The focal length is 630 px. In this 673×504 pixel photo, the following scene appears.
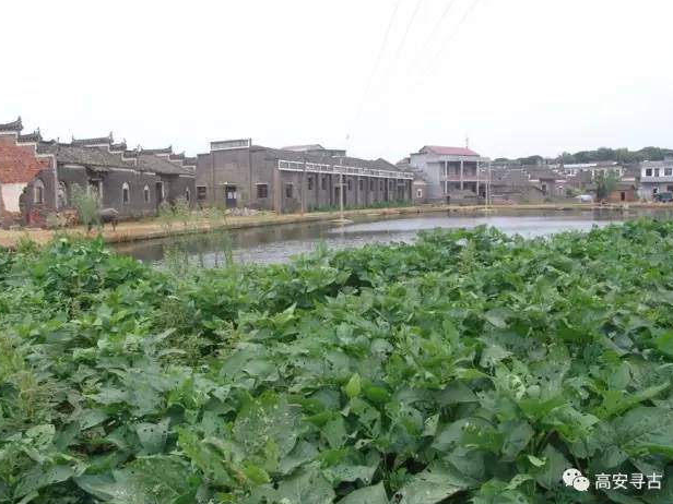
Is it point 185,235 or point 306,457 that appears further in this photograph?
point 185,235

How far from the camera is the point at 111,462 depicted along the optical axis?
2099 mm

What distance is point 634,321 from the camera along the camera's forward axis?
288 centimetres

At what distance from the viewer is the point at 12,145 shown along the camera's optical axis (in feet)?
96.9

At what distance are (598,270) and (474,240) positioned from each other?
2.50m

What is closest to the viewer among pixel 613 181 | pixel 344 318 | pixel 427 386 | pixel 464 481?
pixel 464 481

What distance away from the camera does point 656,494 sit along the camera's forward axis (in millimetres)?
1777

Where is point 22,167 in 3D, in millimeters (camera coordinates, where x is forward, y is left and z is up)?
(29228, 14474, 3902)

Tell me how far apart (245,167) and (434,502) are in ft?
154

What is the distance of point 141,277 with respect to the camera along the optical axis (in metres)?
5.87

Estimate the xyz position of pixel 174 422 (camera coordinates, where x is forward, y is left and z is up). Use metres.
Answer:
(2.23, 0.57, -0.60)

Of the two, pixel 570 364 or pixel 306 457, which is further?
pixel 570 364

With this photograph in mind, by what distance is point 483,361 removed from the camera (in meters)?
2.42

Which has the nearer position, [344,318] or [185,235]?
[344,318]

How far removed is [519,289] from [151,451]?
250 cm

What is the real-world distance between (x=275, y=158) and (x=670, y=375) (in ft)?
149

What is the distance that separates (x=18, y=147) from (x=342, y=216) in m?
22.6

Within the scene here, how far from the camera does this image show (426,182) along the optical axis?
72174 mm

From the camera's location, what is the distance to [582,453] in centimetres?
178

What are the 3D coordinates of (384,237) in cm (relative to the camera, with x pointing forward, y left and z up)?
(2870, -215, 67)

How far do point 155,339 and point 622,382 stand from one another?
2.14m

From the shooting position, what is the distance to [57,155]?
1188 inches

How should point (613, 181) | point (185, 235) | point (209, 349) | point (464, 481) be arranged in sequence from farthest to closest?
1. point (613, 181)
2. point (185, 235)
3. point (209, 349)
4. point (464, 481)
